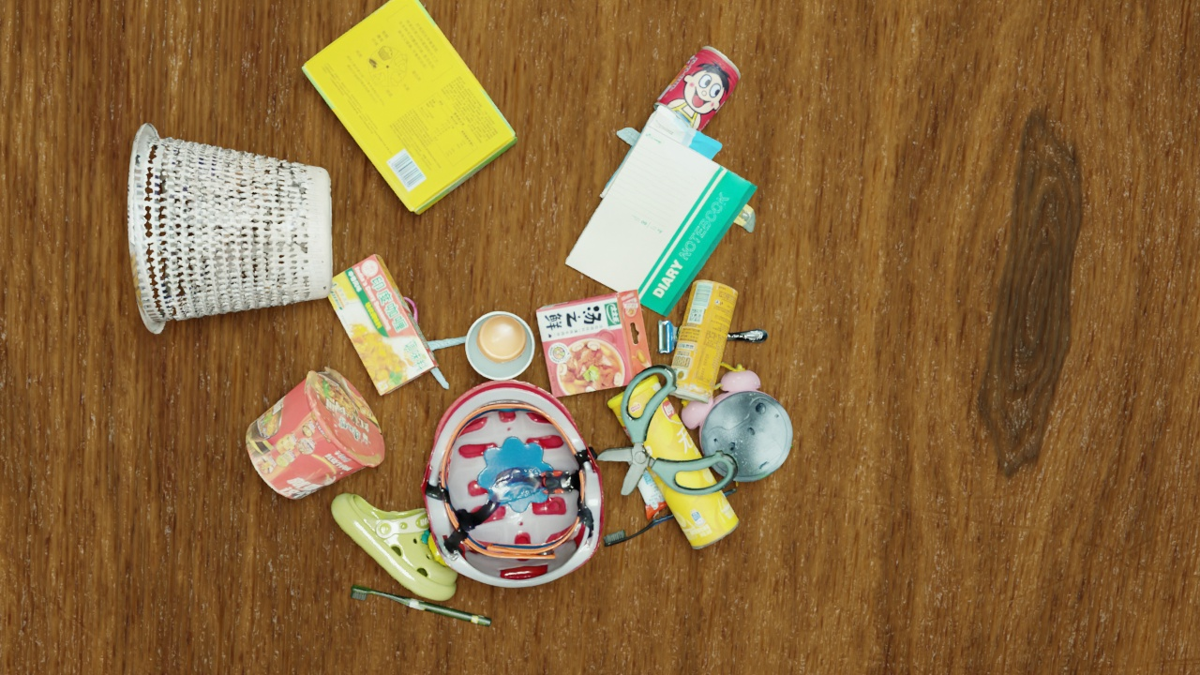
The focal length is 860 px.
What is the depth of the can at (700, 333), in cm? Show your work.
Edge pixels: (715, 281), (686, 400)
True size across the view: about 15.1 cm
Size in pixels = sqrt((715 - 686)^2 + (400 - 281)^2) = 122 px
Depth = focal length * true size / size in pixels = 860 * 15.1 / 122 = 106.4 cm
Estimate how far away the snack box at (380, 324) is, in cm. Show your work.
Edge pixels: (373, 254), (444, 386)
True size across the view: about 18.3 cm
Size in pixels = sqrt((444 - 373)^2 + (386 - 254)^2) = 150 px
Depth = focal length * true size / size in pixels = 860 * 18.3 / 150 = 104.9 cm
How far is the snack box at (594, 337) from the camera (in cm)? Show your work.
Edge pixels: (544, 356), (647, 335)
True size across the view: about 13.1 cm
Size in pixels = sqrt((647 - 544)^2 + (356 - 335)^2) = 105 px
Depth = focal length * true size / size in pixels = 860 * 13.1 / 105 = 107.3 cm
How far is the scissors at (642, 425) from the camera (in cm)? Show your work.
Edge pixels: (637, 373), (718, 491)
True size across the view: about 17.1 cm
Size in pixels = sqrt((718 - 637)^2 + (491 - 373)^2) = 143 px
Depth = focal length * true size / size in pixels = 860 * 17.1 / 143 = 102.8 cm
